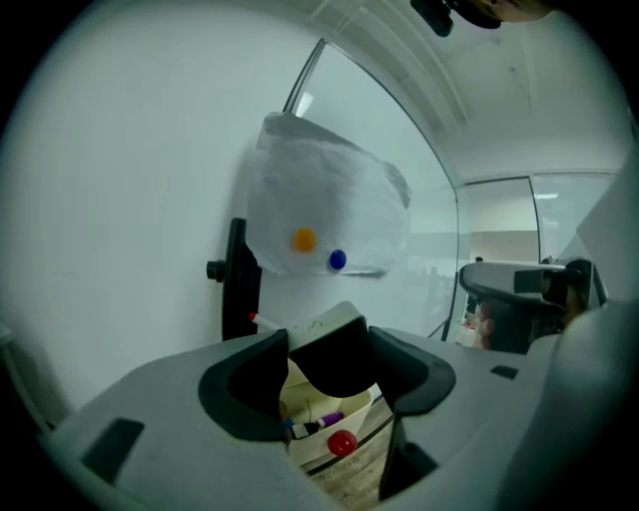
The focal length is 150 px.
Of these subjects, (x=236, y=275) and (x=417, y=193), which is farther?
(x=417, y=193)

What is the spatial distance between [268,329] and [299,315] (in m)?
0.045

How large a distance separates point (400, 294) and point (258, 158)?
1.303 ft

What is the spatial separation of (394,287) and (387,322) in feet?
0.276

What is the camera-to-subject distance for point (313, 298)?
0.207 metres

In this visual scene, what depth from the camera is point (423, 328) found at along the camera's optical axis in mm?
495

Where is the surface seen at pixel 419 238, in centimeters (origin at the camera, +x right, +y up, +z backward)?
(28.8, 5.4, -40.7)

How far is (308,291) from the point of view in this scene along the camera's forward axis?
0.202 metres

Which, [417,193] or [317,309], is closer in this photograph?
[317,309]

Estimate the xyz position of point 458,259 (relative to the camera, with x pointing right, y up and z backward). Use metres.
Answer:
(0.977, -0.029, -0.877)

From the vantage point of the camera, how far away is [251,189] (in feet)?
0.486

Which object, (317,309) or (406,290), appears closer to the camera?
(317,309)

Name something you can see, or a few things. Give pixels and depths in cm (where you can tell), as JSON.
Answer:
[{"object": "eraser", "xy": [339, 362], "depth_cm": 9.7}, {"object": "open cream whiteboard box", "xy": [359, 404]}]

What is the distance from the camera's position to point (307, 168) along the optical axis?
18.4 cm

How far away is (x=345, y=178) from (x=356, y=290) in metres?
0.187

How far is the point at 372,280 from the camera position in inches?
10.97

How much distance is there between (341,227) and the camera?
0.223 metres

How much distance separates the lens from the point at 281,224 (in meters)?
0.172
